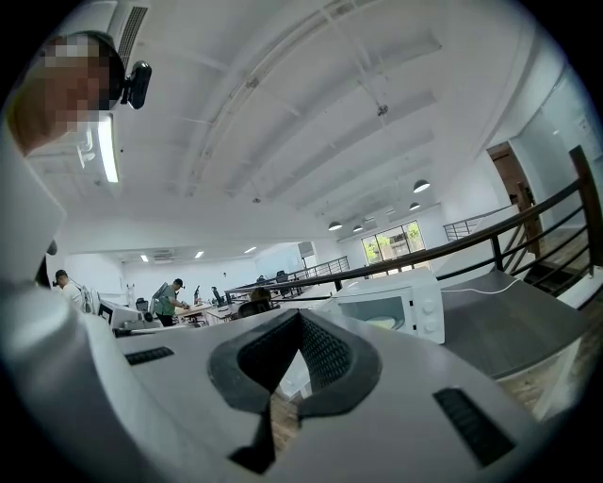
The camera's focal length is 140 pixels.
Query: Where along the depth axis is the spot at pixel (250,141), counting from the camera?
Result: around 105.9 in
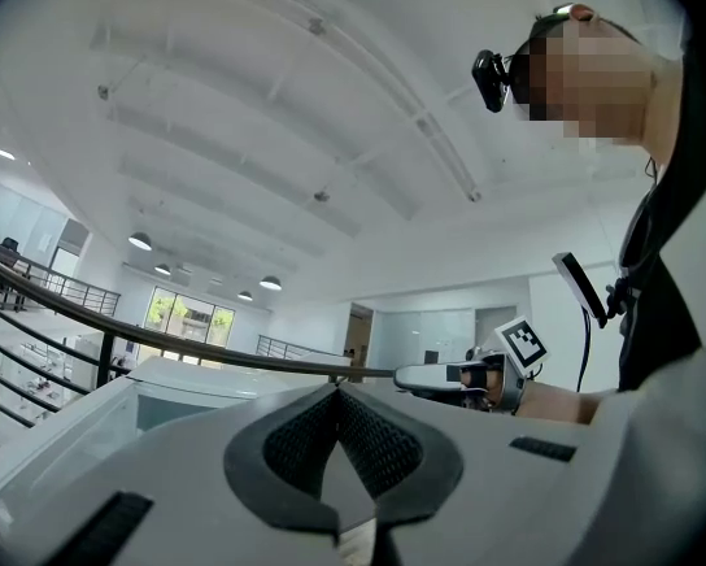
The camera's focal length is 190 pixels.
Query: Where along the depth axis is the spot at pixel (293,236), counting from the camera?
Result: around 212.0 in
